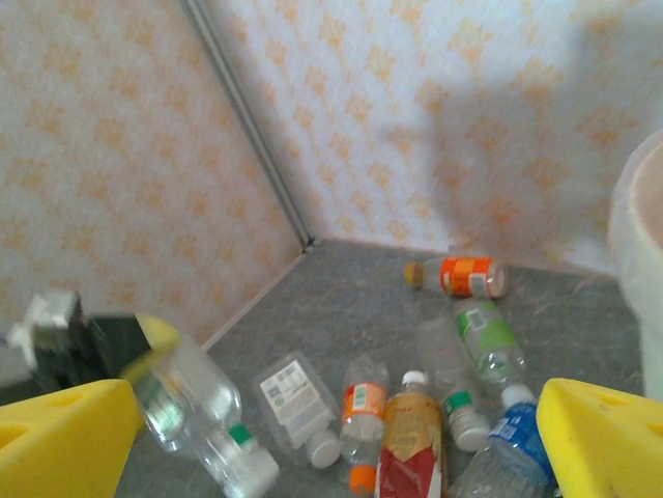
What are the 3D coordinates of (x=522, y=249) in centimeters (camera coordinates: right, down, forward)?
(29.5, 0.6, 63.7)

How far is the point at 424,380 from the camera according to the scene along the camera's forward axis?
485 millimetres

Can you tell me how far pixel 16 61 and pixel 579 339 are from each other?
0.875m

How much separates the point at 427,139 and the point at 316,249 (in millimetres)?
391

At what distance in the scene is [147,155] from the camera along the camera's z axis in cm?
74.3

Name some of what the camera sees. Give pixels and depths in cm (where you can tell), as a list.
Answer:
- held bottle (192, 399)
- bin (634, 259): 20.5 cm

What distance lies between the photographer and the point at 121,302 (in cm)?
74.2

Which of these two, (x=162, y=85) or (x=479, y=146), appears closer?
(x=479, y=146)

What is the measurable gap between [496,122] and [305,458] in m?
0.500

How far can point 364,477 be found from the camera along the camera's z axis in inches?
16.45

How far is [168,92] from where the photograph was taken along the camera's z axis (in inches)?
29.68

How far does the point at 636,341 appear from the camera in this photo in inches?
18.61

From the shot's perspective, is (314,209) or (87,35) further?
(314,209)

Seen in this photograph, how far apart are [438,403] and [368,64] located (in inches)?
19.14

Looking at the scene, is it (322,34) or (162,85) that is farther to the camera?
(162,85)

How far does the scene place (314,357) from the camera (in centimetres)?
64.7

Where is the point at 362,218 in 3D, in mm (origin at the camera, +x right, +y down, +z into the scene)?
(55, -57, 851)

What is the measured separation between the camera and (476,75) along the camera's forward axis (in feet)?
1.714
